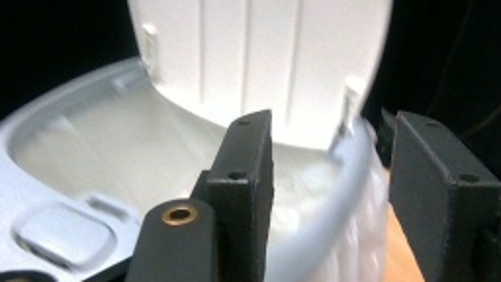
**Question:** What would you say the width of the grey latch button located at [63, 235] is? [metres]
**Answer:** Roughly 0.022 m.

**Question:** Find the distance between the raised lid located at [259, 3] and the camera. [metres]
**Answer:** About 0.248 m from the camera.

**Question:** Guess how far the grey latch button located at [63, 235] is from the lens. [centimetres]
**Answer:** About 16.5 cm.

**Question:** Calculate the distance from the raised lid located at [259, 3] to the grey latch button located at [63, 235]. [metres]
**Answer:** They're about 0.158 m apart.

